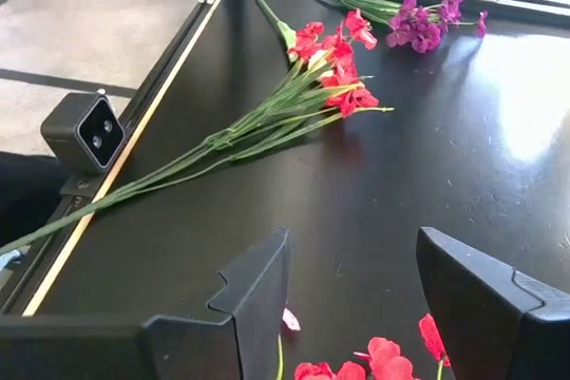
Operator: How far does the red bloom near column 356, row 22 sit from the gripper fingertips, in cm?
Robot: 27.2 centimeters
